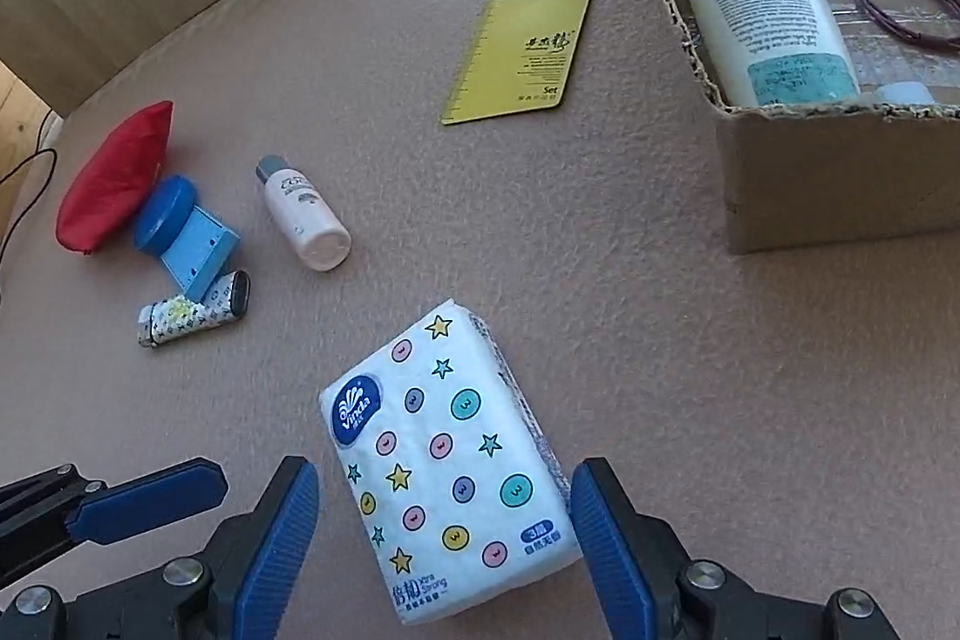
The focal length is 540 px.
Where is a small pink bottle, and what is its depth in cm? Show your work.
Pixel: (304, 215)
Endpoints: (277, 227), (322, 196)
Apparent size = √((322 − 277)² + (227 − 196)²) = 55 px
True size ≈ 2.2 cm
Distance = focal length × true size ÷ apparent size = 540 × 2.2 ÷ 55 = 21.6 cm
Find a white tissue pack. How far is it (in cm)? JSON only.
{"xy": [448, 466], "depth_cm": 12.6}
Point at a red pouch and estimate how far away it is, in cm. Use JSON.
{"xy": [118, 178], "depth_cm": 27.5}
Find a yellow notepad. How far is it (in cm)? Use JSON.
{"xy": [531, 45], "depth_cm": 19.6}
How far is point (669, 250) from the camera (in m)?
0.15
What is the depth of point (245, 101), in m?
0.29
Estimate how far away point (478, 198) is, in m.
0.19
